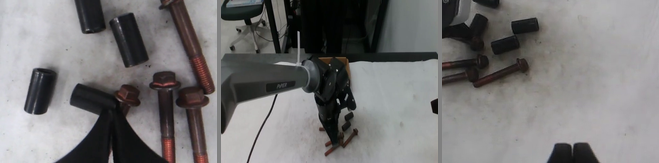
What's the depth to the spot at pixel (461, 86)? I'd estimate 40.9 centimetres.
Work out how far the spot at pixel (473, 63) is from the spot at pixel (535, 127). They're about 11.8 centimetres apart.
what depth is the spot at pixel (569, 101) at That's 37.5 centimetres.
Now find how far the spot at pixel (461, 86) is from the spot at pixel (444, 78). 2.3 centimetres or so.
